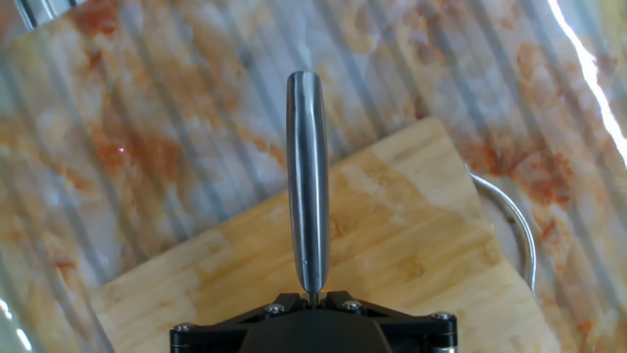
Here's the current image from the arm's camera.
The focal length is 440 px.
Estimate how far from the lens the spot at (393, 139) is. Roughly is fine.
38 cm
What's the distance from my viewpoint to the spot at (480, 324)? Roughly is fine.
38 cm
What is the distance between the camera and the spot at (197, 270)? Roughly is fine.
38 cm
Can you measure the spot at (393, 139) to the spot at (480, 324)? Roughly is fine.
17 cm
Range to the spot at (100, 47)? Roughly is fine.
40 cm
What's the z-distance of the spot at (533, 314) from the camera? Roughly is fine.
37 cm
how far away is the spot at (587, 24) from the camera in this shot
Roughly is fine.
39 cm
